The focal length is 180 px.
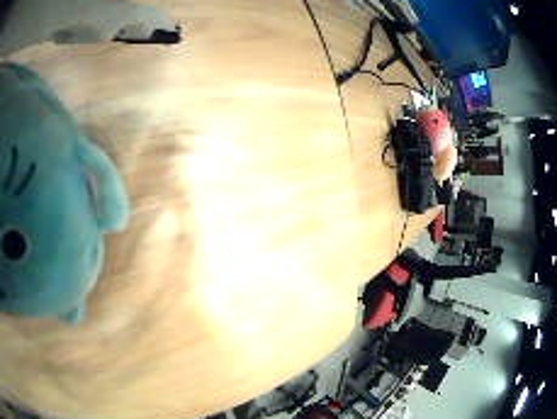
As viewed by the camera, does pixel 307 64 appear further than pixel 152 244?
Yes

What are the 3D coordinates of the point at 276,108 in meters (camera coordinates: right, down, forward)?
(0.000, -0.082, 0.137)

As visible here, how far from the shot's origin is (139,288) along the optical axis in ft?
0.312

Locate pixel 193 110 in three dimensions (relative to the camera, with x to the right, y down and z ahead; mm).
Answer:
(-56, -67, 104)

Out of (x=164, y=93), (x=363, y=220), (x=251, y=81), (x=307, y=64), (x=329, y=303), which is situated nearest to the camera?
(x=164, y=93)

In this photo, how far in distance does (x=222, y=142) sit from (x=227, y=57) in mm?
73

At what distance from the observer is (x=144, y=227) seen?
0.314ft

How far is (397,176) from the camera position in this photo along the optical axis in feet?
1.143

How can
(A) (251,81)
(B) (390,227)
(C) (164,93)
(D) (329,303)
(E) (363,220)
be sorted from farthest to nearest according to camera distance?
(B) (390,227), (E) (363,220), (D) (329,303), (A) (251,81), (C) (164,93)

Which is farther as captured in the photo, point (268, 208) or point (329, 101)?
point (329, 101)

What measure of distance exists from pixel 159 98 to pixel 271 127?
0.279 feet

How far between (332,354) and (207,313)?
2122mm

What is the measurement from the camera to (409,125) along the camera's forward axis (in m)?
0.287

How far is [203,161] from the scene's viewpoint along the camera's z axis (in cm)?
11.2

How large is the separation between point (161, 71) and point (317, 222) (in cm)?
17.7

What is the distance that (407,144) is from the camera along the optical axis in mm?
302

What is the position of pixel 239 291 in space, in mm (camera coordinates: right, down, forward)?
(-30, 65, 134)

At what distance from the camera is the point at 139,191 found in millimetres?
92

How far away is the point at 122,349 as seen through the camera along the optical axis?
0.279 ft

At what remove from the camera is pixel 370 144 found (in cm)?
28.4

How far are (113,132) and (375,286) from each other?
1140 millimetres

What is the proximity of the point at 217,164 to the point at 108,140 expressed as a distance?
75 mm
